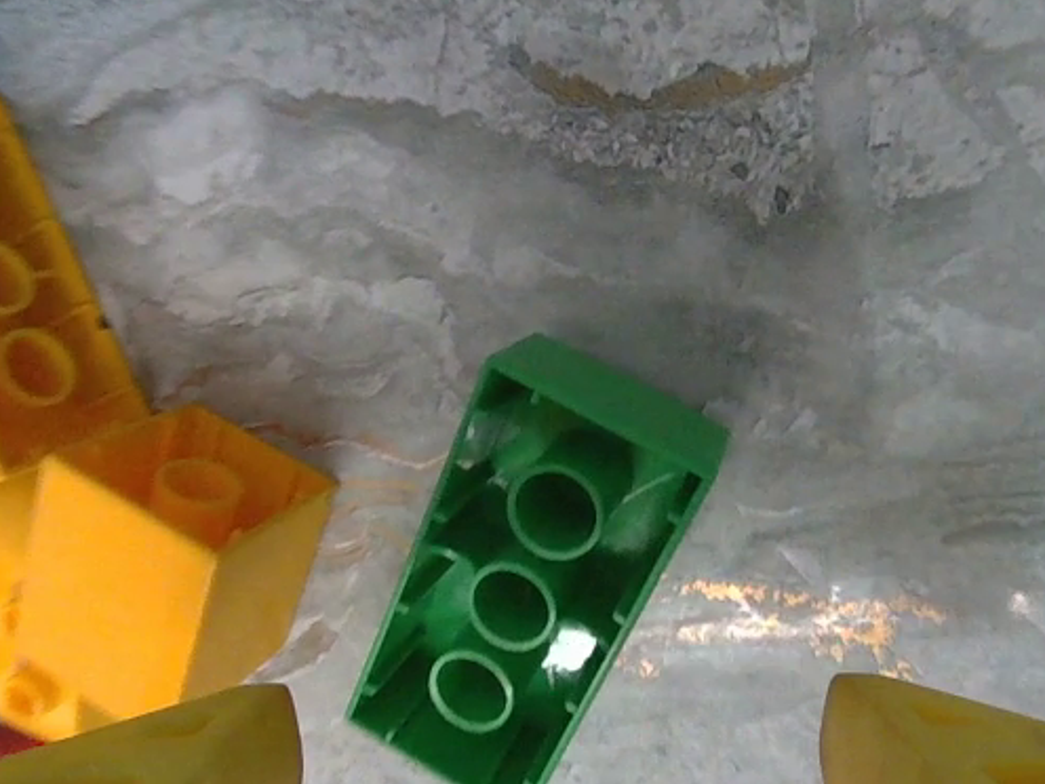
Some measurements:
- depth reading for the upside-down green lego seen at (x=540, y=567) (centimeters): 11.1
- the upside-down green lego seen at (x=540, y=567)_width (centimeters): 3.1
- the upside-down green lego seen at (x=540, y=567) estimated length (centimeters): 6.6
